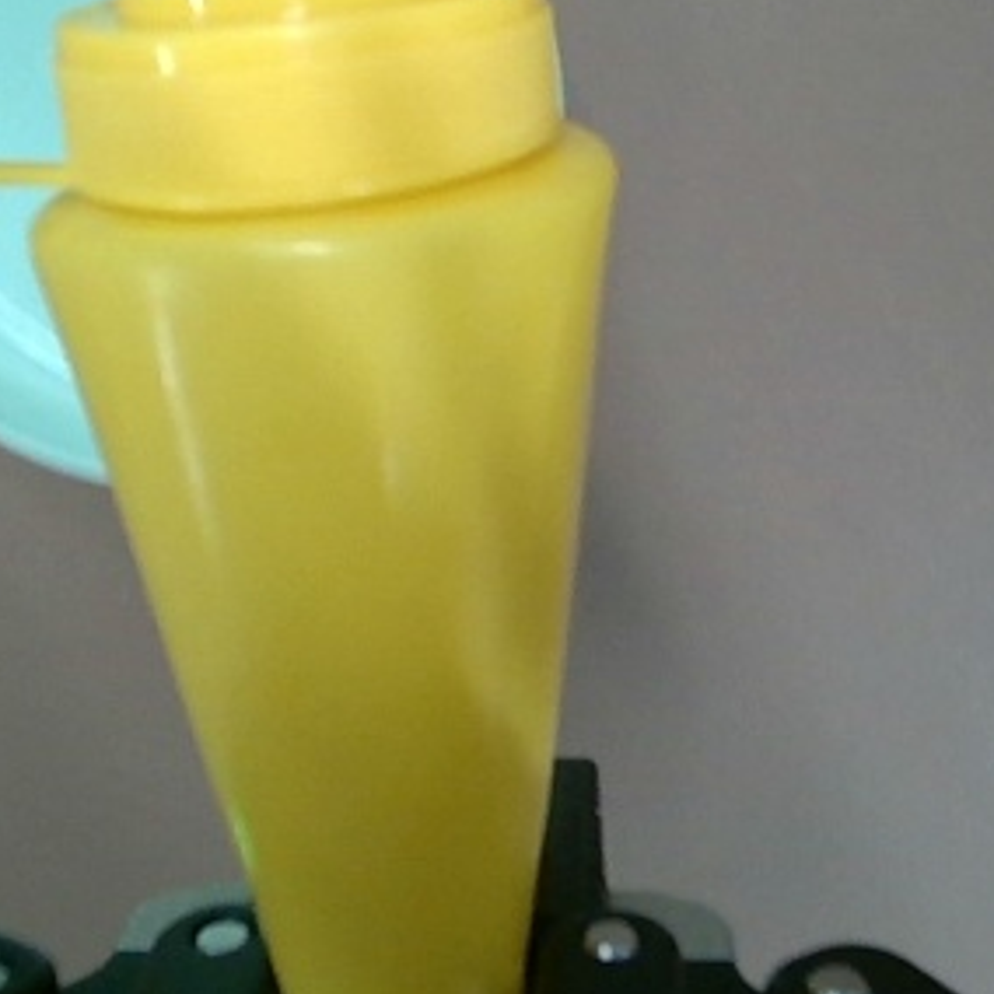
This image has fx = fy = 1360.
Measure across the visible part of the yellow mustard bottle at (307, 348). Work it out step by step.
Real size: about 3.7 cm
Endpoints: (61, 322), (590, 378)
Apparent size = sqrt((590 - 61)^2 + (378 - 322)^2) = 532 px
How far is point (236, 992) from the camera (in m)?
0.11
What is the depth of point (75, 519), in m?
0.40
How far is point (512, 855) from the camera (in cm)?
10.9
